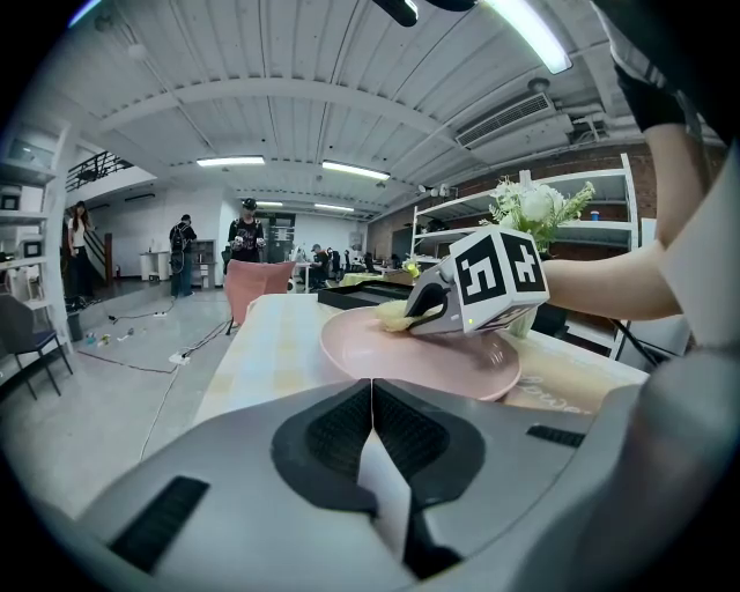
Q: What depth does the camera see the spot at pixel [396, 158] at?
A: About 278 centimetres.
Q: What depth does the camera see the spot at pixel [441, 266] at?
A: About 19 centimetres.
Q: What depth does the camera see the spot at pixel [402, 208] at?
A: About 439 centimetres.
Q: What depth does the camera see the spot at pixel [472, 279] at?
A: About 15 centimetres.
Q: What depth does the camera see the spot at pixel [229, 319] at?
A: About 217 centimetres.
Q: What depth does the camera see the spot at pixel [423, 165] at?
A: About 283 centimetres.
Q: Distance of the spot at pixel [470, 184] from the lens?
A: Estimated at 252 centimetres.
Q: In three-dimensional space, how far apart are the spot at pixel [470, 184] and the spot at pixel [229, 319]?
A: Around 449 centimetres, point to point.
